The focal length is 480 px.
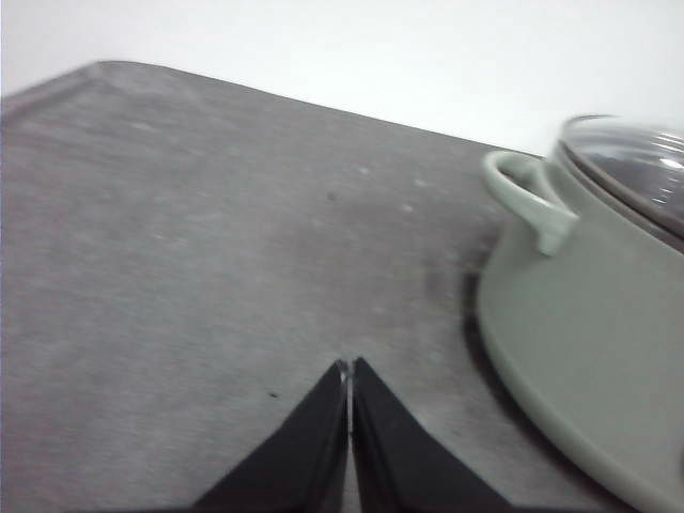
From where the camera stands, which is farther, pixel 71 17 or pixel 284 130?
pixel 71 17

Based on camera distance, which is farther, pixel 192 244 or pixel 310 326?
pixel 192 244

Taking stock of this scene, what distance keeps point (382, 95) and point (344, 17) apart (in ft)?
0.375

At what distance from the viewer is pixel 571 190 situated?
235 mm

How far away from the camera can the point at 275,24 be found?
663 millimetres

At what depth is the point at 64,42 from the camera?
0.691m

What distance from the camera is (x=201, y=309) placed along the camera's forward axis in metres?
0.303

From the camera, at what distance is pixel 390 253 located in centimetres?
40.8

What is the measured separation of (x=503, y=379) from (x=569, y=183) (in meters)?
0.116

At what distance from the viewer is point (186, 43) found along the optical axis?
682 mm

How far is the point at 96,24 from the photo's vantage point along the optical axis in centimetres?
67.5

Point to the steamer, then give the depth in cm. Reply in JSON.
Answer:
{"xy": [583, 310], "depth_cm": 22.5}

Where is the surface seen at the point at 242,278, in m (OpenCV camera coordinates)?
(-0.079, 0.016, 0.338)

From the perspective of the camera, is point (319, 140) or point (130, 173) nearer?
point (130, 173)

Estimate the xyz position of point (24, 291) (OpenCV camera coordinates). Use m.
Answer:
(-0.193, 0.021, 0.283)

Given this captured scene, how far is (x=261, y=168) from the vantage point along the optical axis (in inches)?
19.36

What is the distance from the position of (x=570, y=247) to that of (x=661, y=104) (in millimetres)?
603

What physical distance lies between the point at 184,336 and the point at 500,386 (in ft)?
0.637
